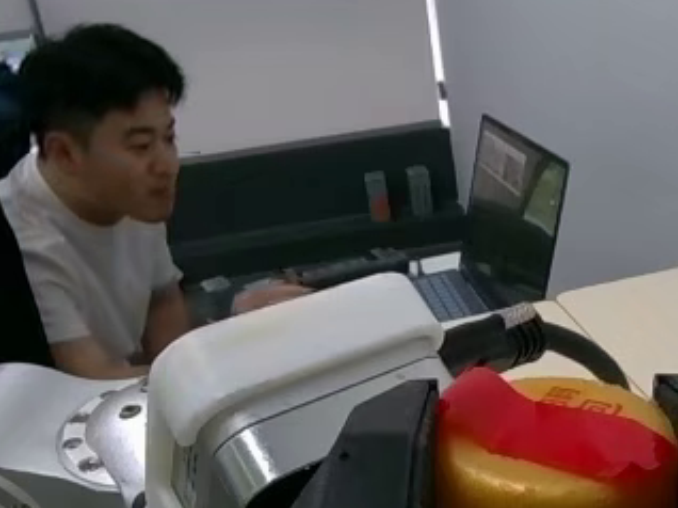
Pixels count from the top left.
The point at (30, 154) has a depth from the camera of 1093 mm.
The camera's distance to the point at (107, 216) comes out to 1083 mm.
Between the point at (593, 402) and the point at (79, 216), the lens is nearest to the point at (593, 402).
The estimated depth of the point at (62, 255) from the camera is 1070 mm.
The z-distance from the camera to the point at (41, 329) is 1027 mm.
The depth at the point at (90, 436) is 223 mm.
